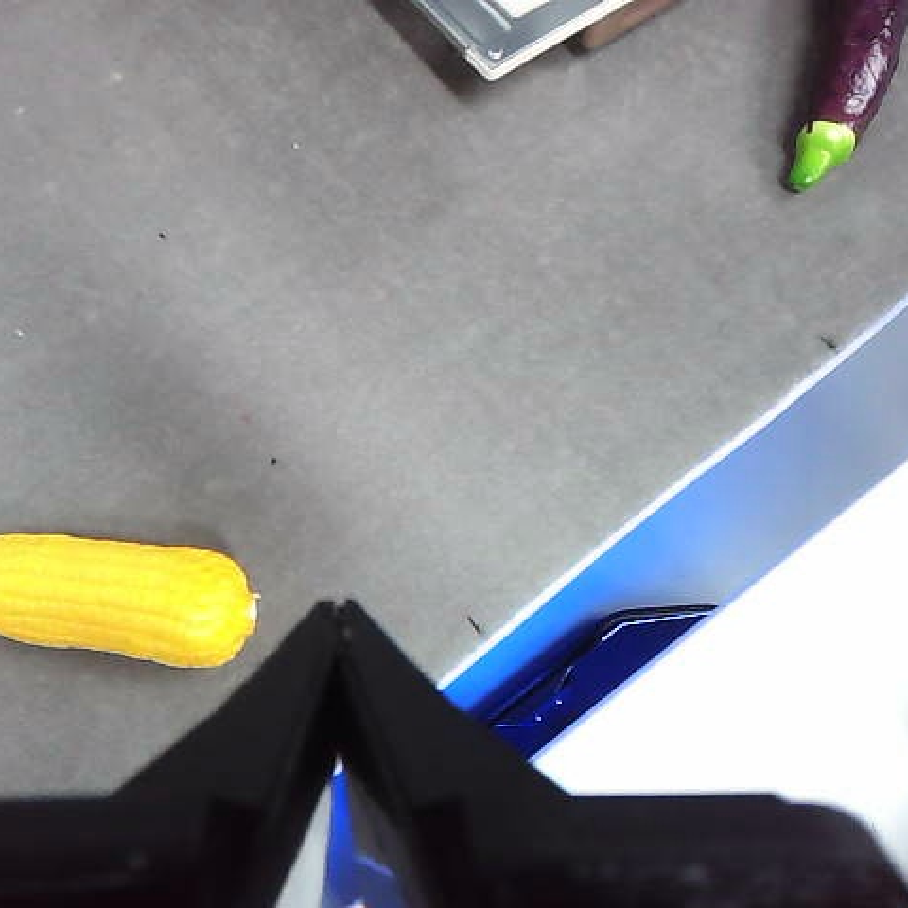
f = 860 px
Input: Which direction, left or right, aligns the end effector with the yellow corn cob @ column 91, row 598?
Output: left
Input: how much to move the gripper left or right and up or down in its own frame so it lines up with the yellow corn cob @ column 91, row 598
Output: left: 96mm, down: 98mm
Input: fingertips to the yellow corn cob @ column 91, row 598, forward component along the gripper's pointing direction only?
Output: around 188mm
